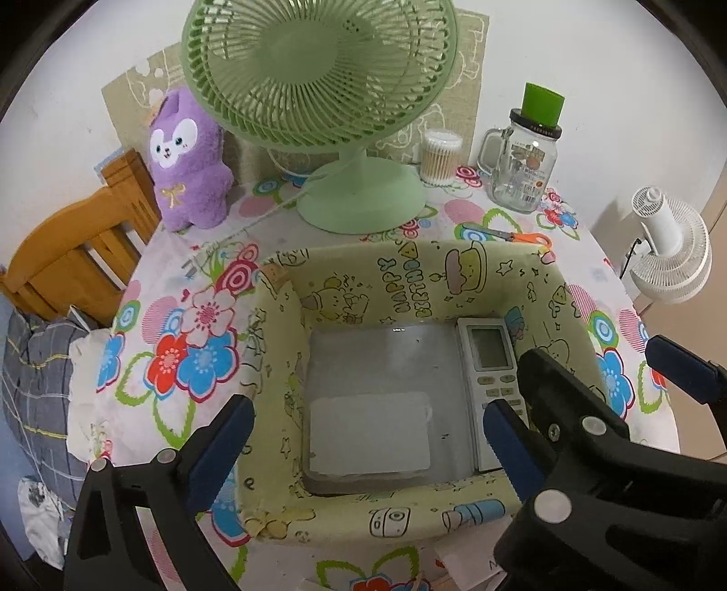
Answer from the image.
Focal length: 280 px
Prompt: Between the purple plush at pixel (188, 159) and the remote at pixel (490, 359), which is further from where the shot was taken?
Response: The purple plush

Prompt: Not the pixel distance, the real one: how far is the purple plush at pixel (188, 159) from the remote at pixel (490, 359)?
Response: 40.3 centimeters

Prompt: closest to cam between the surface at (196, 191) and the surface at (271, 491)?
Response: The surface at (271, 491)

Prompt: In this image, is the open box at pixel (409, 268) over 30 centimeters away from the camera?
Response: Nope

